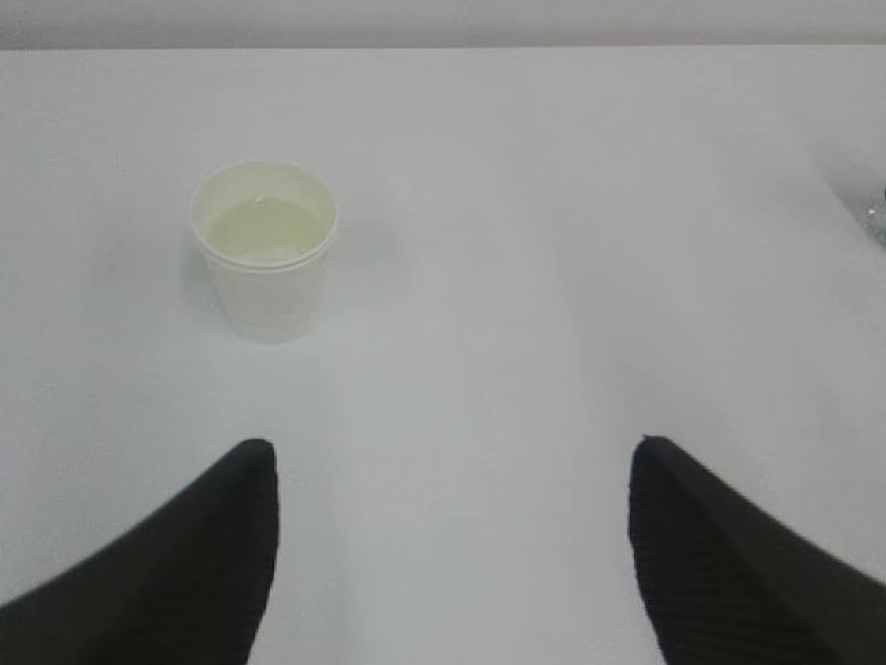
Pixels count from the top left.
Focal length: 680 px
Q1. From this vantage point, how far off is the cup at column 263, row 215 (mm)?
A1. 381 mm

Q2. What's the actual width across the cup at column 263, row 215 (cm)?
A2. 6.8 cm

